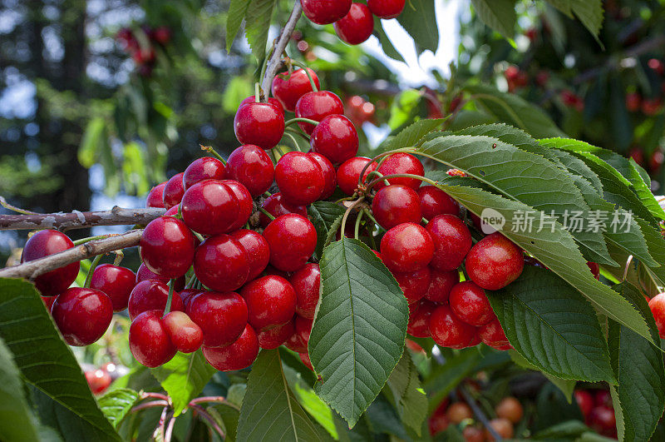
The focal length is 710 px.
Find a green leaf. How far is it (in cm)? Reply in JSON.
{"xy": [356, 328], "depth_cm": 29.7}
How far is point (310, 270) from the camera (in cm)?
32.1
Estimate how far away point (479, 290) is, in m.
0.32
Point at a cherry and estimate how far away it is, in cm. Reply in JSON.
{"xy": [46, 249], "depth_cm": 27.8}
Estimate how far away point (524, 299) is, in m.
0.32
